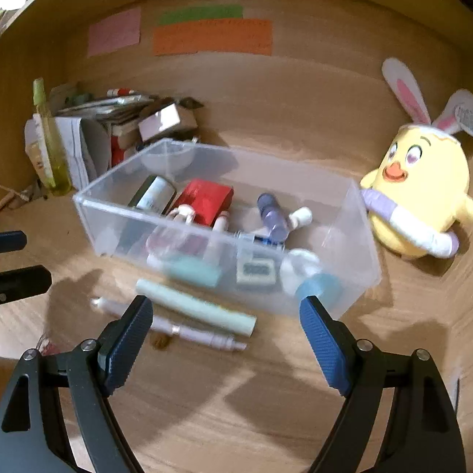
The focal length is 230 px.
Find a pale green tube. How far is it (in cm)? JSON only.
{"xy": [238, 322], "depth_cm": 16.4}
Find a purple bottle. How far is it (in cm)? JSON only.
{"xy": [274, 219], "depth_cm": 22.2}
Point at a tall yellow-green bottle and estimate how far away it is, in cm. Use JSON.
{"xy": [60, 184], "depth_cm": 31.2}
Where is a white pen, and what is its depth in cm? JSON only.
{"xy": [215, 340], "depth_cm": 15.6}
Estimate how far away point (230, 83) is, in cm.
29.5
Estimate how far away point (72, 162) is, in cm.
28.8
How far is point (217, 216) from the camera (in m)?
0.253
